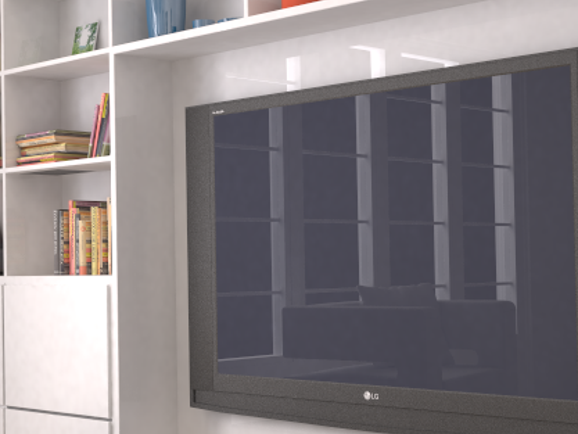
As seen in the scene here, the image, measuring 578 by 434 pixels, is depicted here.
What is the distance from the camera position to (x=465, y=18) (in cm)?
370

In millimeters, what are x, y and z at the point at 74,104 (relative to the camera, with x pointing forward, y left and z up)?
(4938, 871, 456)

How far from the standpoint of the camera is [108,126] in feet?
14.6

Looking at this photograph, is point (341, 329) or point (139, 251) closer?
point (341, 329)

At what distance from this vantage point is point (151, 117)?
4.46 m

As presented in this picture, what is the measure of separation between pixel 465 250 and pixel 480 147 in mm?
296

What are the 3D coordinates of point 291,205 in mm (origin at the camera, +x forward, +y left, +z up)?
(4035, -7, 36)

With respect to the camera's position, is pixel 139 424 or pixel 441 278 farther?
pixel 139 424

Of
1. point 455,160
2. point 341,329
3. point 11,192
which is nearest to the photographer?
point 455,160

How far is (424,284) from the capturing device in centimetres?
368

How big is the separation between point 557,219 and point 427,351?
57 centimetres

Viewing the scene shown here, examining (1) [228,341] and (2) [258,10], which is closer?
(2) [258,10]

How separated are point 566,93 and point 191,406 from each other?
5.78 feet

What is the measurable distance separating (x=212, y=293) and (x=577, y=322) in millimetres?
1382

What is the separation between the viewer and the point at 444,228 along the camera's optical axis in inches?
143

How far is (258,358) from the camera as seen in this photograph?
4124mm

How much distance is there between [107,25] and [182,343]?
1297 mm

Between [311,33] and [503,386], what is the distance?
1.33 metres

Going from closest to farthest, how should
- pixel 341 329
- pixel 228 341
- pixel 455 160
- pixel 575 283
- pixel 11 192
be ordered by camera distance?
pixel 575 283, pixel 455 160, pixel 341 329, pixel 228 341, pixel 11 192

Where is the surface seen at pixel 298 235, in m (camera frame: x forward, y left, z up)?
(4.01, -0.03, -0.06)

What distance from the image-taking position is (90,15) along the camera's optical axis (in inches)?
192

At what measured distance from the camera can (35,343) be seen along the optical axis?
461cm

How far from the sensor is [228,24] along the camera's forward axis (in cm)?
396
